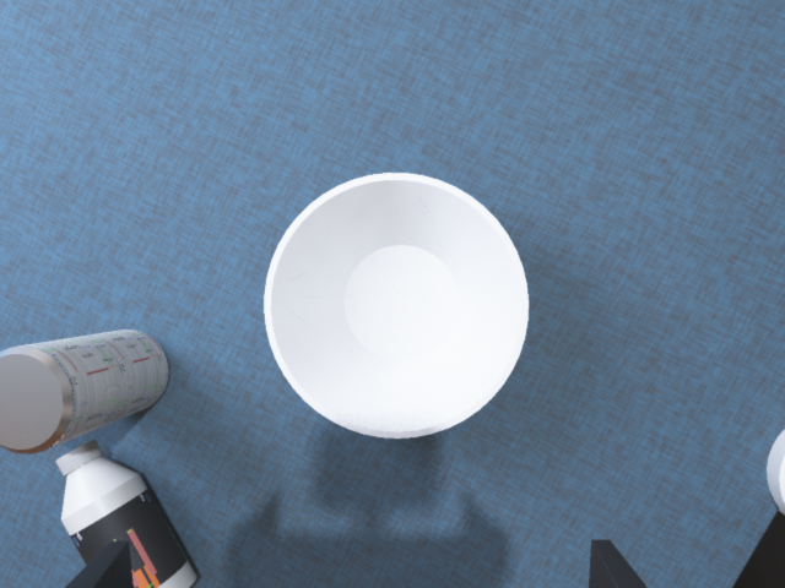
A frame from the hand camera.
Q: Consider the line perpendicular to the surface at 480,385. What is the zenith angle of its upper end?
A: 52 degrees
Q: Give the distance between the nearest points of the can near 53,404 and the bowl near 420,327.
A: 4.1in
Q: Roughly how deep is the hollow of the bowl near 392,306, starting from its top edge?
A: 2.0in
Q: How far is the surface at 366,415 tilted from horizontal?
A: 52 degrees
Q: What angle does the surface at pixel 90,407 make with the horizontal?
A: 90 degrees
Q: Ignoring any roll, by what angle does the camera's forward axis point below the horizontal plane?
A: 83 degrees
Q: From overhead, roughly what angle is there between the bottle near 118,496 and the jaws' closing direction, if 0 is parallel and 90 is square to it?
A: 60 degrees
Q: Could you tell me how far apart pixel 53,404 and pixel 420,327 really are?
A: 9.6in
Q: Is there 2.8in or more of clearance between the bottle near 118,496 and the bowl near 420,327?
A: yes
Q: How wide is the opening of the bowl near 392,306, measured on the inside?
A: 6.6in
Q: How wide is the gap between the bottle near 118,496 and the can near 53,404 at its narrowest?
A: 0.8in
